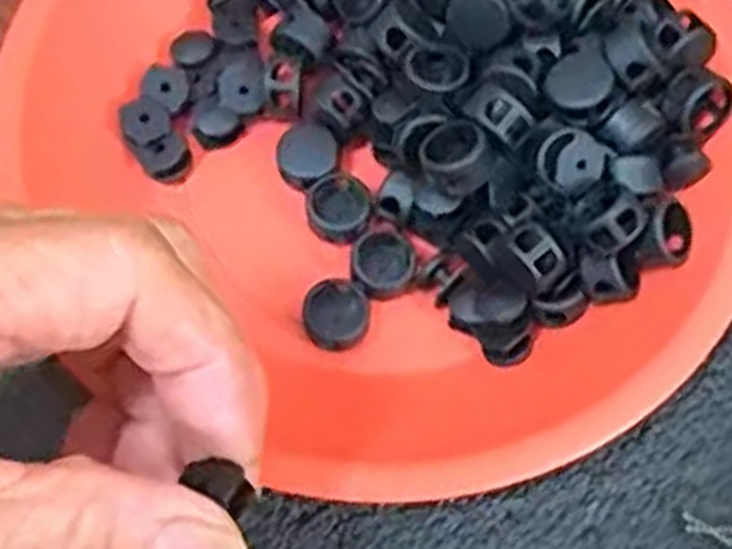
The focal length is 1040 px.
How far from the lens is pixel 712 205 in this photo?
26.3cm

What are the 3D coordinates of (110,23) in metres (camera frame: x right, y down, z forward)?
(-0.072, -0.070, 0.293)

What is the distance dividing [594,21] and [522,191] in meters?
0.049

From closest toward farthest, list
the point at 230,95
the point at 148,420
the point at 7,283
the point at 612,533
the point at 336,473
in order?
the point at 7,283 → the point at 148,420 → the point at 336,473 → the point at 612,533 → the point at 230,95

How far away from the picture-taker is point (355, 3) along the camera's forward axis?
0.287 meters

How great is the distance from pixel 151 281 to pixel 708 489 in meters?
0.159

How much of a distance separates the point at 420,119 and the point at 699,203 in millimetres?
75

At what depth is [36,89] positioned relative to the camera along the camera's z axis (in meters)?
0.276

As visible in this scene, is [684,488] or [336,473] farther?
[684,488]

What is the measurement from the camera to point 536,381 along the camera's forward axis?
0.257 metres

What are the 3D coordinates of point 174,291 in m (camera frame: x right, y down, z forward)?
(-0.031, 0.003, 0.171)

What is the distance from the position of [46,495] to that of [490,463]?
0.105 m

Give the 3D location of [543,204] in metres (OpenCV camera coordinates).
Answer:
(0.045, -0.018, 0.263)

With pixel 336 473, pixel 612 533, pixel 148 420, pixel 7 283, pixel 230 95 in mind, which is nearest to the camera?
pixel 7 283

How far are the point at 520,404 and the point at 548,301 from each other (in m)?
0.028

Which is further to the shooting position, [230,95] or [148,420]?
[230,95]

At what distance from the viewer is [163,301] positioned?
0.555ft

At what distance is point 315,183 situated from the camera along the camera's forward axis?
27.7 centimetres

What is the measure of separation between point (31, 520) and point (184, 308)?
0.133 ft

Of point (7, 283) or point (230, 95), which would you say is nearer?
point (7, 283)

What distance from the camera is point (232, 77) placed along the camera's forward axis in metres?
0.287

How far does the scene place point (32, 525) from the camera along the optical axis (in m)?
0.164

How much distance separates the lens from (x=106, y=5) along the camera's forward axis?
0.957ft
